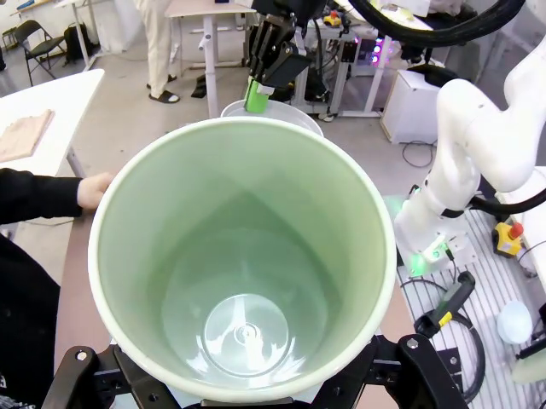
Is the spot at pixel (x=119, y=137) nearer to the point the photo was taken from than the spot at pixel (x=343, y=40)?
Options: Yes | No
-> No
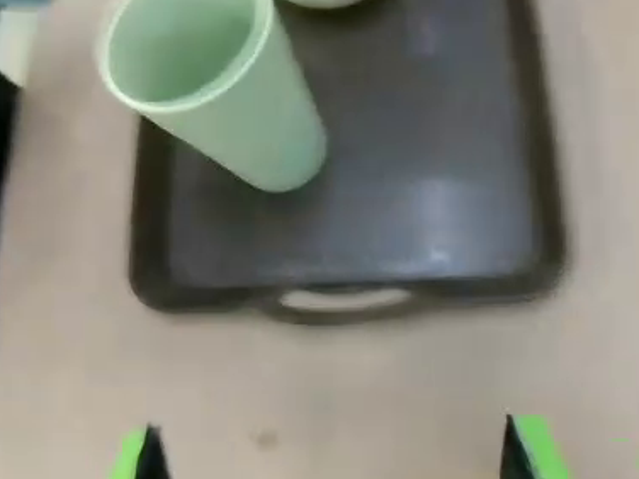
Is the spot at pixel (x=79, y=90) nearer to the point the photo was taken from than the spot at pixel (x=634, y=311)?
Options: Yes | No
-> No
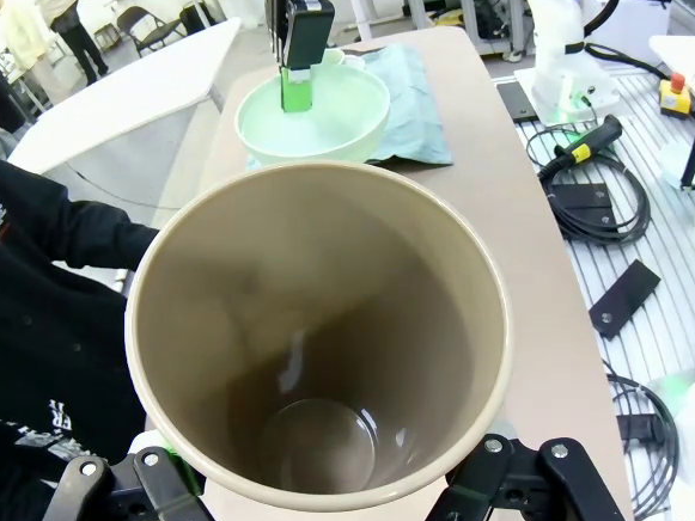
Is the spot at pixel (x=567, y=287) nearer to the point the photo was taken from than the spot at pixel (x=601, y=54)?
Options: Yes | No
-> Yes
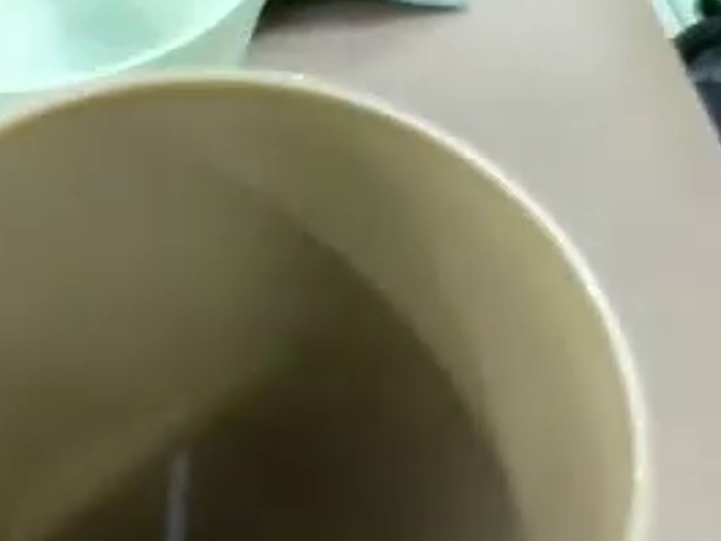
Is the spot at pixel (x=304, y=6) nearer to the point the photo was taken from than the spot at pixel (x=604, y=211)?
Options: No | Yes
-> No
